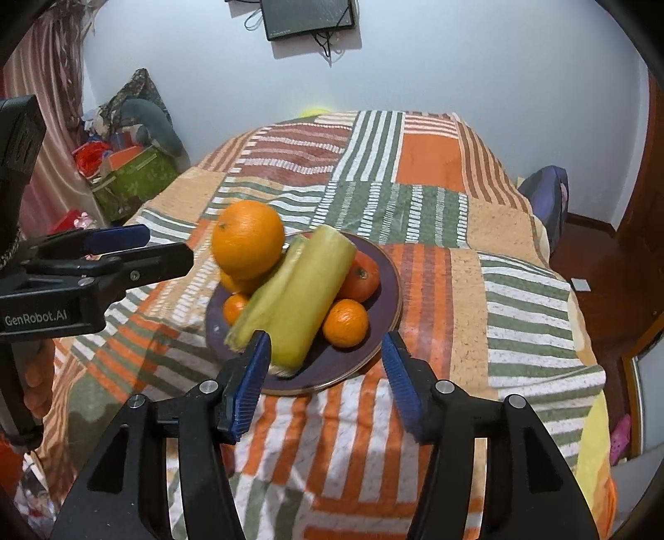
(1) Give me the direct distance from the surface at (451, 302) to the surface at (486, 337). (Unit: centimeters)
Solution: About 4.8 cm apart.
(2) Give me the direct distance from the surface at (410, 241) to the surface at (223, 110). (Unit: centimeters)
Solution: About 133.4 cm apart.
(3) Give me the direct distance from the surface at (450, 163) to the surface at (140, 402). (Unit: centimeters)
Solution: About 48.2 cm apart.
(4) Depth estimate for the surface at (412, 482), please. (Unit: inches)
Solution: 4.7 in or so.
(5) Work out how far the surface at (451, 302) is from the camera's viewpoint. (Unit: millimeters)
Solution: 216 mm.
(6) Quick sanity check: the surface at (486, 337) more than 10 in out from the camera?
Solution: No.
